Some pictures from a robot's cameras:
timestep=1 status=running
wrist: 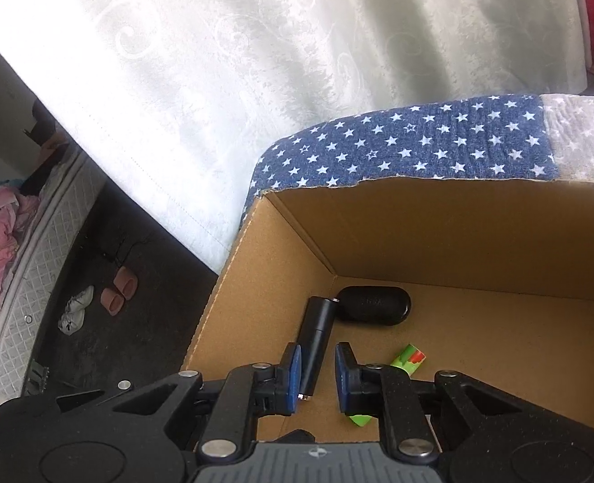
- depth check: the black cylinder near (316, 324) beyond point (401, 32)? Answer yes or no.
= No.
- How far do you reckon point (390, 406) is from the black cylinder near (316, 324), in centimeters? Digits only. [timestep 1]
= 17.9
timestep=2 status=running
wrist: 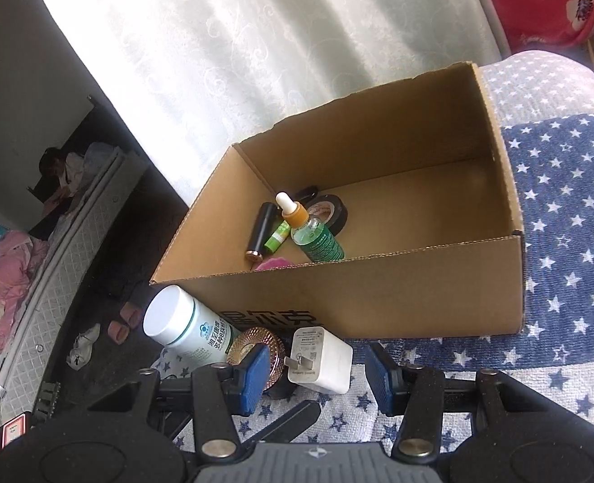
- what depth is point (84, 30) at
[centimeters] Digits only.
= 34.5
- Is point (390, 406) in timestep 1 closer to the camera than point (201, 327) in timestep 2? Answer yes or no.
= Yes.
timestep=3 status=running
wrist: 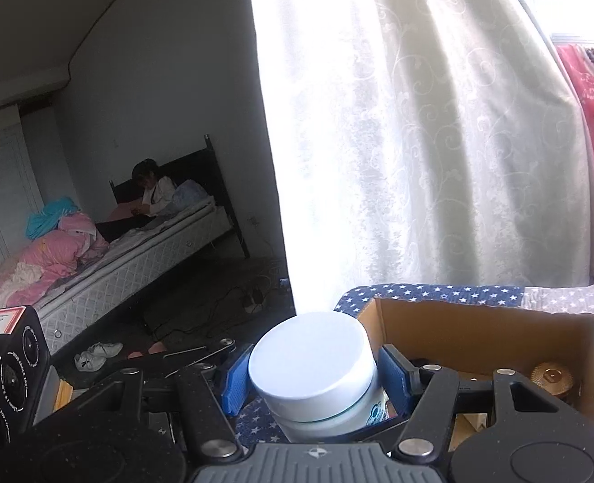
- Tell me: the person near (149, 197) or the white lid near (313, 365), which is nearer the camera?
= white lid
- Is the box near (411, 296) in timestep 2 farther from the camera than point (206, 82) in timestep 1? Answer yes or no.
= No.
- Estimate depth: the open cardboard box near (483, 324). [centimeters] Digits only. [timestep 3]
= 35.2
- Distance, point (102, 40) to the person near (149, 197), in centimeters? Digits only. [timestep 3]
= 170.8
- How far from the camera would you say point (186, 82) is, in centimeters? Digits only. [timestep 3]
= 214.2
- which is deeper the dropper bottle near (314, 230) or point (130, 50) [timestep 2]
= point (130, 50)
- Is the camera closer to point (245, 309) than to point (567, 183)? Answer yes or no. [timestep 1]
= No.
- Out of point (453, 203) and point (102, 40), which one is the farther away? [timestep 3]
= point (102, 40)
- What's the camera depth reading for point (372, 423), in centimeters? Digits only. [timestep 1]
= 20.4
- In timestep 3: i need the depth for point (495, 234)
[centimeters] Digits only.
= 97.5
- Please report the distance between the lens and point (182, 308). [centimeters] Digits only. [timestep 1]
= 115.1
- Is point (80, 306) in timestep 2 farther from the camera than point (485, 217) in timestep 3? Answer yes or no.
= Yes.
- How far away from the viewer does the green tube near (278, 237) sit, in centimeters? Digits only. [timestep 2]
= 39.7
